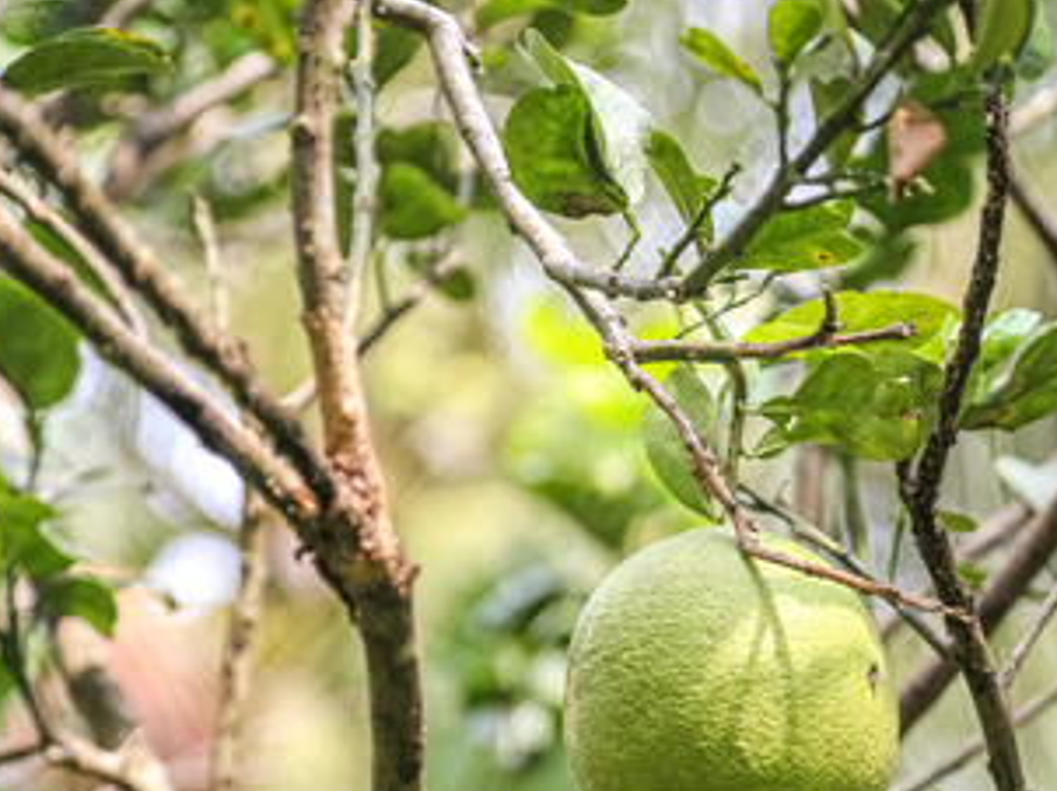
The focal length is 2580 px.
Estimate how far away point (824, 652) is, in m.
1.014
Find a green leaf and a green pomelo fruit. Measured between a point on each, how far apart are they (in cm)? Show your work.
Green leaf: pixel (862, 320), depth ≈ 104.2 cm
Green pomelo fruit: pixel (729, 708), depth ≈ 98.9 cm
Gap in the image plane ≈ 16.3 cm
Depth gap = 104.2 - 98.9 = 5.3 cm
Total distance = √(gap in the image plane² + depth gap²) = √(16.3² + 5.3²) = 17.1 cm
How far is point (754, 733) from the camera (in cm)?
99.0
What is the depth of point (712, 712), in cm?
98.9
